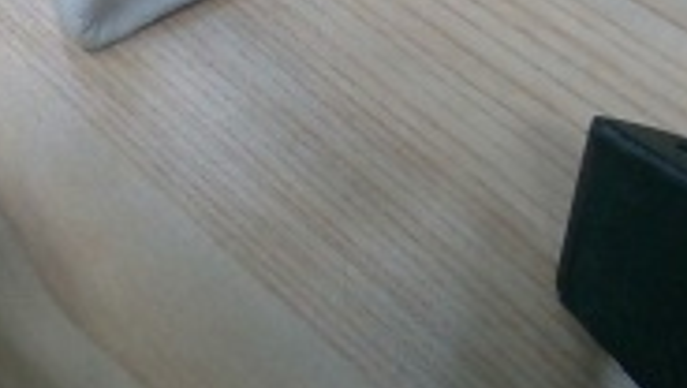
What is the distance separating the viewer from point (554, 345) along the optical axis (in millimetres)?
106

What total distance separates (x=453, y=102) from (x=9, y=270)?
2.51 inches

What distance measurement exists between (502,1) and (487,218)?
3.5 cm

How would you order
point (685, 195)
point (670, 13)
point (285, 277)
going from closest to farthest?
point (685, 195) → point (285, 277) → point (670, 13)

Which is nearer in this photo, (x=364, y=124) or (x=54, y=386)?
(x=54, y=386)

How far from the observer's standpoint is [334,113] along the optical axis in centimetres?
11.3

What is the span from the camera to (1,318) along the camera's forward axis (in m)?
0.09

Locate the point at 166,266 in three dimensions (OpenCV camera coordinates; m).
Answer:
(-0.022, 0.009, 0.100)

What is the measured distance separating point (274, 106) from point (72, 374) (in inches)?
1.75

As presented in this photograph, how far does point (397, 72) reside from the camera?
4.63 inches

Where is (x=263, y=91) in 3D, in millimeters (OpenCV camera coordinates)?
(-11, -14, 113)

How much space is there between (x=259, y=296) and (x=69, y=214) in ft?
0.09

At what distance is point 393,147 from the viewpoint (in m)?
0.11

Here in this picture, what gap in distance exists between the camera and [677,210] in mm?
81

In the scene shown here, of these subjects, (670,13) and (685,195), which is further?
(670,13)

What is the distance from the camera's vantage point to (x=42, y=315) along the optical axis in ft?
0.31

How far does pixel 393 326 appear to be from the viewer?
103 millimetres

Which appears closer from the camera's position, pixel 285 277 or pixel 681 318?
pixel 681 318

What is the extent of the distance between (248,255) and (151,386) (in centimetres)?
2.0

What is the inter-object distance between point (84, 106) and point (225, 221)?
26 millimetres

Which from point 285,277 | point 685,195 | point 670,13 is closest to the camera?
point 685,195

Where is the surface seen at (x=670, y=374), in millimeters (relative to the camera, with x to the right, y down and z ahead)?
(29, 16, 83)

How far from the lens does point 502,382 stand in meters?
0.10
